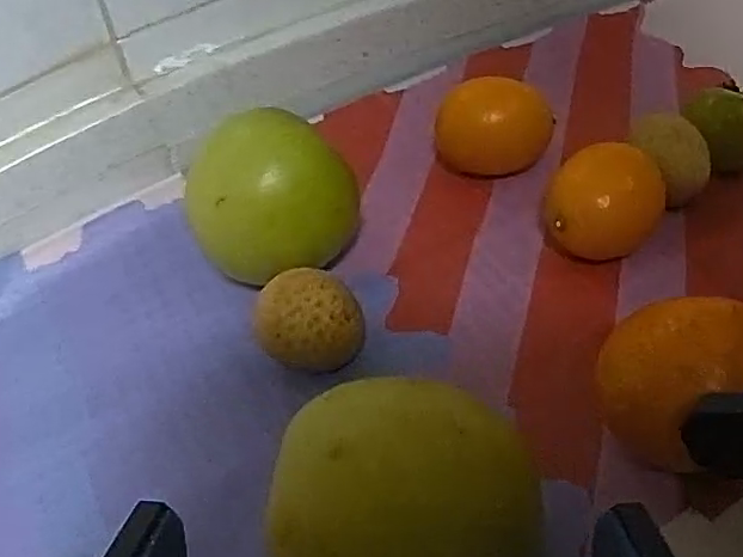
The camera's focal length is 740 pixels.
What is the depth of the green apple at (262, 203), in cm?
19.5
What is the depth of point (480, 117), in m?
0.216
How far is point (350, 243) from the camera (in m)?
0.218
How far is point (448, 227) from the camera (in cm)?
21.6
